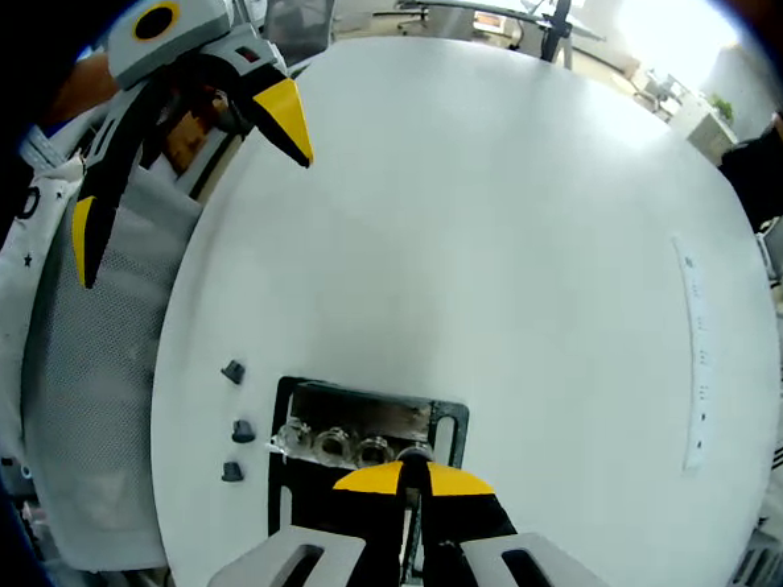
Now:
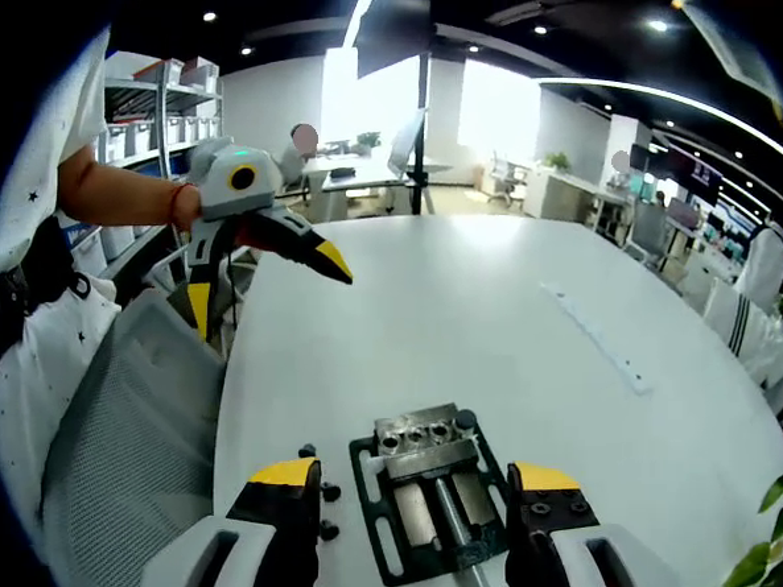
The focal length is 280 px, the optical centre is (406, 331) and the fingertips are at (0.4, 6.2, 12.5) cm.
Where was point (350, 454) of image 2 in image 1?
[277, 392]
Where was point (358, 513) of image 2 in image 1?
[264, 467]
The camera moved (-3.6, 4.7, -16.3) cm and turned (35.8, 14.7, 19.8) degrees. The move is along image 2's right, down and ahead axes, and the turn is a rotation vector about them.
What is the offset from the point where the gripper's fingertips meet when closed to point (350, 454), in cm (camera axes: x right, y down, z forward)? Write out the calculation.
Same point in image 1: (277, 392)
Lens distortion: small
With the camera's turn undone = (277, 392) rotated by (-35.8, -14.7, -19.8) degrees = (153, 812)
Shift in y = 812 - 454 = 358 px
Pixels from centre = 812 - 331 = 481 px
Depth = (focal length · move down - pixels from centre · move ahead) / shift = (280 · 4.7 - 481 · (-16.3)) / 358 = (1316 - (-7840.3)) / 358 = 9156.3 / 358 = 25.6 cm
Right of the camera ≈ -5.6 cm
Down from the camera ≈ 12.3 cm
From the fingertips = (right, down, depth) - fingertips = (-5.6, 12.3, 25.6) - (0.4, 6.2, 12.5) = (-6.0, 6.1, 13.1) cm
Between the fingers? no
